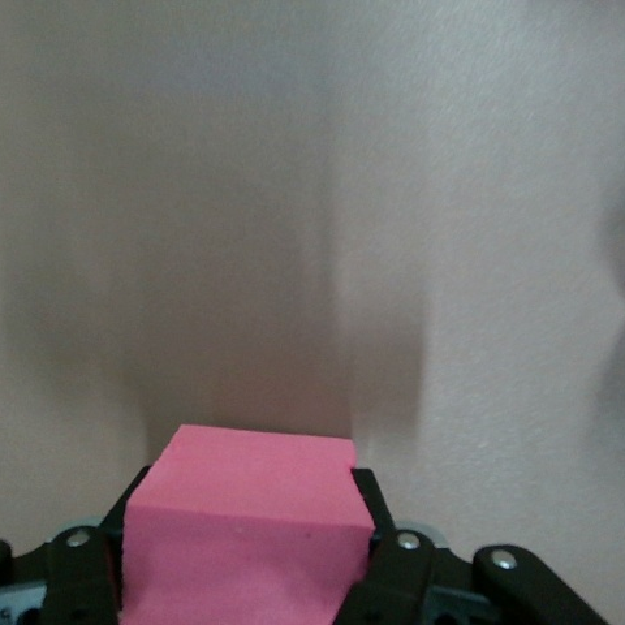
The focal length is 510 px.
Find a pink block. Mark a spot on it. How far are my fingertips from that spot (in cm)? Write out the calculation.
Where the fingertips would meet: pixel (257, 508), depth ~ 16.4 cm
Pink block: pixel (249, 524), depth ~ 11.2 cm
Forward = object depth - fingertip depth = 11.2 - 16.4 = -5.2 cm
Right of the fingertips ~ 0.1 cm
Down from the fingertips ~ -1.6 cm
Total distance = sqrt(forward**2 + right**2 + down**2) = sqrt((-5.2)**2 + 0.1**2 + (-1.6)**2) = 5.4 cm
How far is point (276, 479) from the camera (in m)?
0.133
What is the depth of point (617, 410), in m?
0.162
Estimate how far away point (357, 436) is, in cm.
17.4
